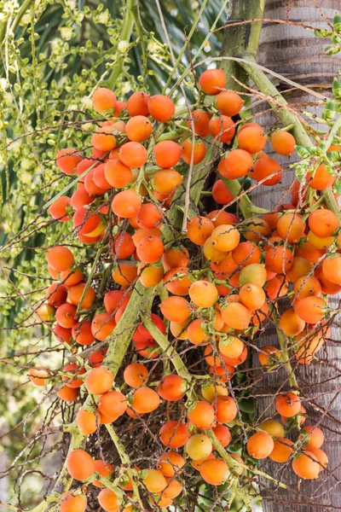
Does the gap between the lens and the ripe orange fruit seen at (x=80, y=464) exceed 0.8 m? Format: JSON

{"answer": true}

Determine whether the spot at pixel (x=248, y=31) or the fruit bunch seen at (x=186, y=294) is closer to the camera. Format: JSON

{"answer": "fruit bunch seen at (x=186, y=294)"}

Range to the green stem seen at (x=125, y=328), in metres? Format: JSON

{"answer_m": 1.36}

